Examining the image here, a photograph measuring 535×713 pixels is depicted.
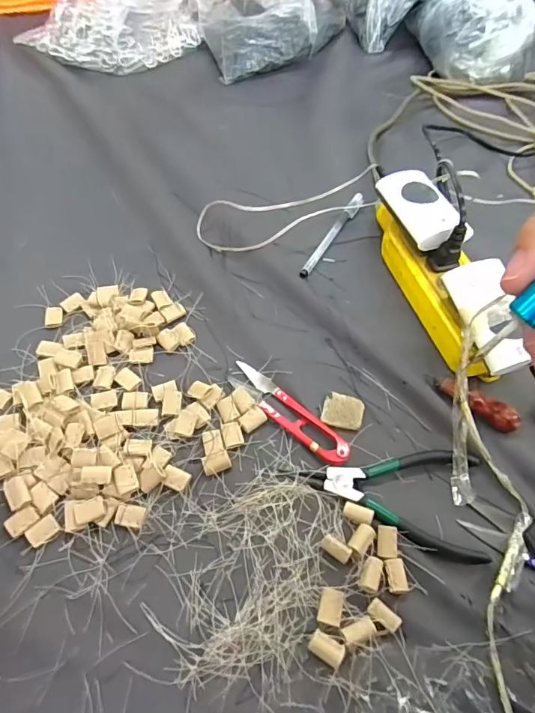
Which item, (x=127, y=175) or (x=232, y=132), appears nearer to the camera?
(x=127, y=175)

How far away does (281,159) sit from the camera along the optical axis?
1.784 ft

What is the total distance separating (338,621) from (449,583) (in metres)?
0.08

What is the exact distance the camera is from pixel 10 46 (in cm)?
64.4

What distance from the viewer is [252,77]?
2.063ft

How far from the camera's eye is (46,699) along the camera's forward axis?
26.2 centimetres

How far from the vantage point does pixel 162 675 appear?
0.27m

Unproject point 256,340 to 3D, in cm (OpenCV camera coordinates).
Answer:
(-1.0, -1.4, 40.3)

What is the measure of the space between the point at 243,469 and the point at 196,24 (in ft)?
2.20

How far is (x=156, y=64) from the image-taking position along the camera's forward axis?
64.4cm

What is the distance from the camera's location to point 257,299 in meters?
0.42

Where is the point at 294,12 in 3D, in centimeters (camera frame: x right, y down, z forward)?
(3.7, -47.4, 62.6)

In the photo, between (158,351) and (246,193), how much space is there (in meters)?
0.22

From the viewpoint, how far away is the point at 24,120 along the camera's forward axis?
0.56 meters

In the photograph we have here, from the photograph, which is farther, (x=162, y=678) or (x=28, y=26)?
(x=28, y=26)

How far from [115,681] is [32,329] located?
279 mm

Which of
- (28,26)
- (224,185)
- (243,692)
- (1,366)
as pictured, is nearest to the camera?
(243,692)

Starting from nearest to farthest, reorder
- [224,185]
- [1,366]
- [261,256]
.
[1,366], [261,256], [224,185]

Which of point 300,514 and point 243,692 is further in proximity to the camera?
point 300,514

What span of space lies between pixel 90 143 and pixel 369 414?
447mm

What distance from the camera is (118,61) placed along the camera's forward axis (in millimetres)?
630

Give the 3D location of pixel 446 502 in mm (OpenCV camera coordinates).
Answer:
(130, 106, 330)

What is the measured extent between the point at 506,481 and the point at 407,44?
0.67m
